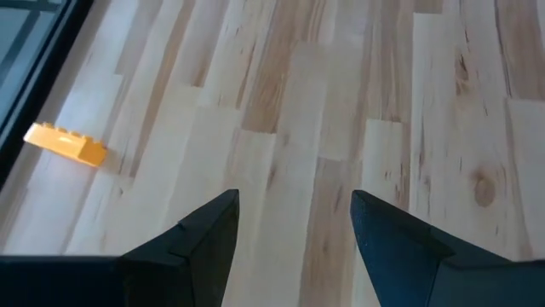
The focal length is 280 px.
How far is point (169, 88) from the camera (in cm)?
31.2
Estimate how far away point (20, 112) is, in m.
0.298
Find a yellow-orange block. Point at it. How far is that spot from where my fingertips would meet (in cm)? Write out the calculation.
Where the fingertips would meet: at (300, 204), depth ≈ 11.0 cm
Yellow-orange block: at (77, 146), depth ≈ 26.2 cm
Forward = object depth - fingertip depth = 26.2 - 11.0 = 15.2 cm
Right of the fingertips ≈ -20.0 cm
Down from the fingertips ≈ -2.8 cm
Distance = sqrt(forward^2 + right^2 + down^2) = sqrt(15.2^2 + (-20.0)^2 + (-2.8)^2) = 25.3 cm
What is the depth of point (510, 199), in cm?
24.6
